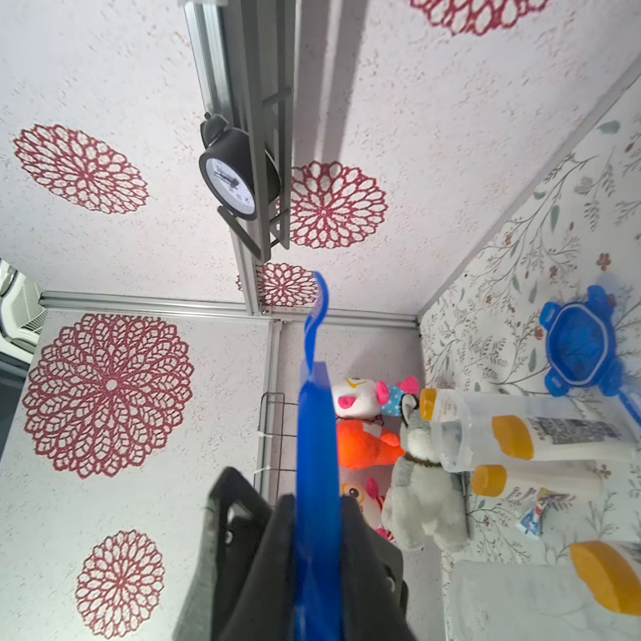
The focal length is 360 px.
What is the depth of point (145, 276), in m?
0.805
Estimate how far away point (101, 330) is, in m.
0.896
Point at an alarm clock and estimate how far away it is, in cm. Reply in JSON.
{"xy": [227, 172], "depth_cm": 38.2}
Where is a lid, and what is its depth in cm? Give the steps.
Location: (608, 575)
Endpoints: (591, 592), (630, 565)
Apparent size = √((630 - 591)² + (592 - 565)²) = 47 px
True size ≈ 2.8 cm
Depth = focal length × true size / apparent size = 360 × 2.8 / 47 = 21.4 cm
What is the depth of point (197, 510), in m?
0.778
